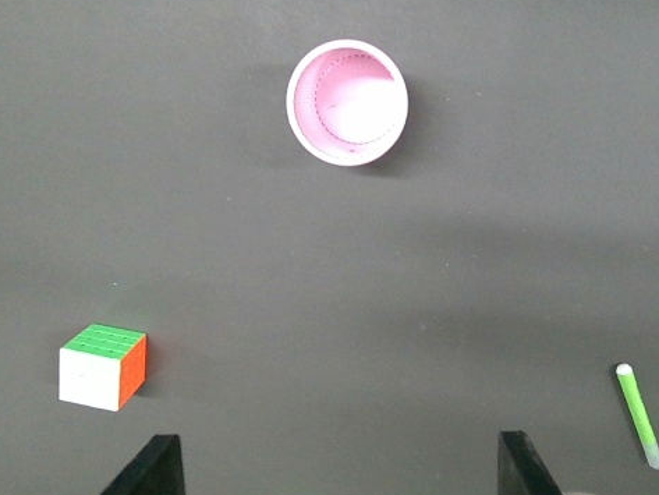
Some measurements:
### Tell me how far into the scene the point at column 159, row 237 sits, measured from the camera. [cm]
Approx. 55.9 centimetres.

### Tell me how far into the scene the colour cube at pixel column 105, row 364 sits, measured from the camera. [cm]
Approx. 54.4 centimetres.

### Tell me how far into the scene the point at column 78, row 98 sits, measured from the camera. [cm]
Approx. 52.9 centimetres.

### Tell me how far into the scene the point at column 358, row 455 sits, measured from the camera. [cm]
Approx. 60.2 centimetres.

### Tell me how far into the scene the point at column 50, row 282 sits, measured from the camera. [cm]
Approx. 59.1 centimetres.

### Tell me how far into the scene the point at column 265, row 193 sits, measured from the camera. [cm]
Approx. 53.0 centimetres.

